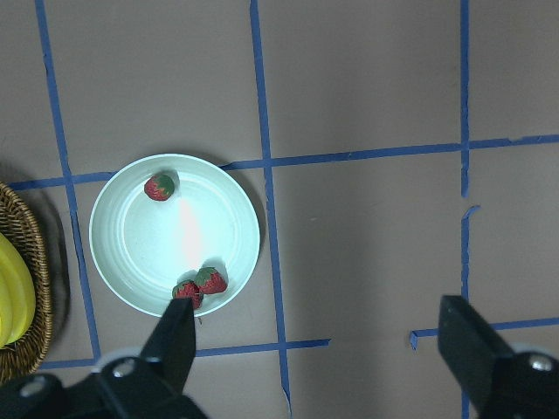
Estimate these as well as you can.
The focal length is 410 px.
range to the strawberry seen at x=208, y=279 = 47.8 cm
